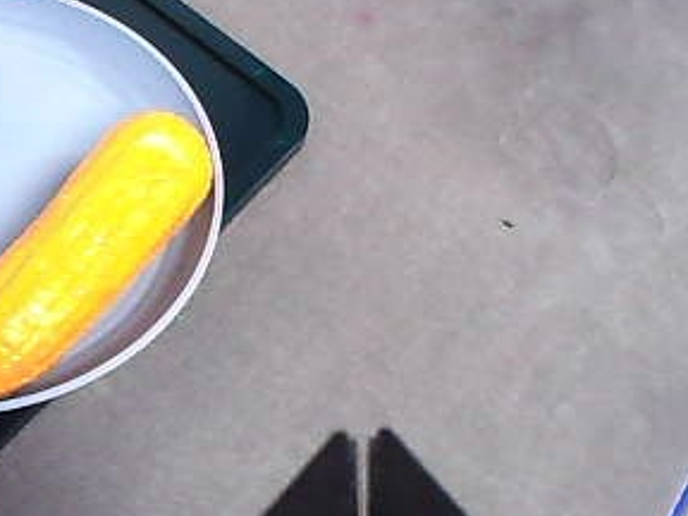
Input: depth from camera for the surface at [412, 447]
I need it in millimeters.
Output: About 454 mm.
Input: How far is the surface at [500, 142] from me, looking through this camera? I need it in millimeters.
Output: That's 545 mm.
Input: Length of the straight line joining the surface at [455, 197] and the surface at [338, 139]? I need it in millimeters.
Output: roughly 63 mm
Input: Let me know the depth of the surface at [259, 41]. I need it in millimeters.
Output: About 538 mm from the camera.
Input: Tell me the distance from the viewpoint to the surface at [311, 249]. I need it in millimeters.
Output: Maybe 488 mm.
